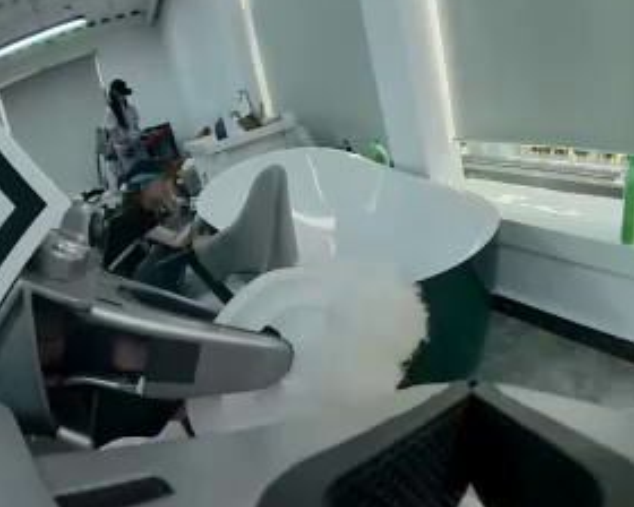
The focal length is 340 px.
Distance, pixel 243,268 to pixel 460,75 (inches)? 36.8 inches
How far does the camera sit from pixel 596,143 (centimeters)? 69.4 centimeters
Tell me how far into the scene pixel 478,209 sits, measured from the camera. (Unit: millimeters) 879 millimeters
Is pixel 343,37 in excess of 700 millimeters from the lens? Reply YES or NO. YES
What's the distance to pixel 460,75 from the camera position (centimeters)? 102.4 centimeters
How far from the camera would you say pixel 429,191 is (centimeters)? 111.3 centimeters
